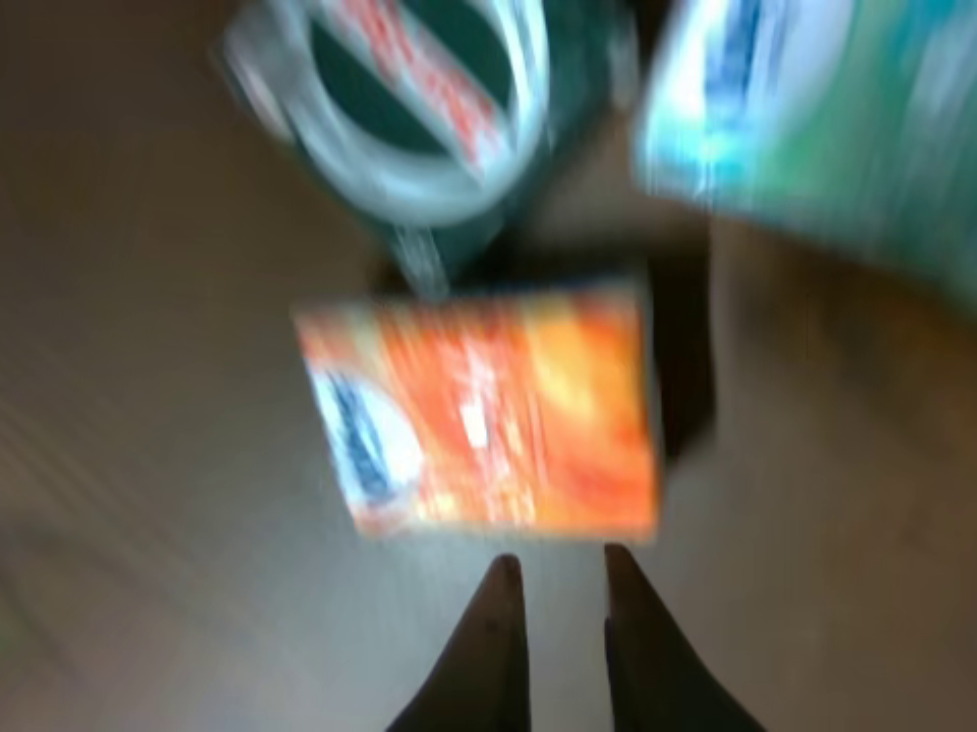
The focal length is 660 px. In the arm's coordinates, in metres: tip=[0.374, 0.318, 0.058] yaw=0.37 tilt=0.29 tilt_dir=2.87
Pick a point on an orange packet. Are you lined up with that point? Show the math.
Orange packet: at (483, 389)
Going straight down, the gripper lands at: (592, 481)
Error right in the image ≈ -0.022 m
Error up in the image ≈ 0.019 m
Image right, in the arm's axes = (cos(yaw), sin(yaw)) = (cos(0.37), sin(0.37)) = (0.932, 0.362)
Image up, in the arm's axes = (-sin(yaw), cos(yaw)) = (-0.362, 0.932)
Move = error right × image right + error up × image up = -0.022 × (0.932, 0.362) + 0.019 × (-0.362, 0.932) = (-0.027, 0.010) m
Target = tip + move = (0.374, 0.318) + (-0.027, 0.010) = (0.347, 0.328) m
Length of the move = √((-0.027)² + 0.010²) = 0.029 m
Lined up (within 0.02 m)? 0.029 ≥ 0.02, so no
